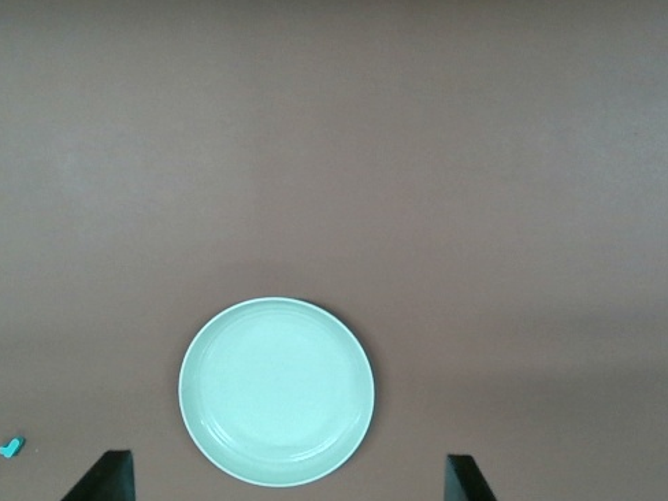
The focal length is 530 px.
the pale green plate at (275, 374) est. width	19.8 centimeters
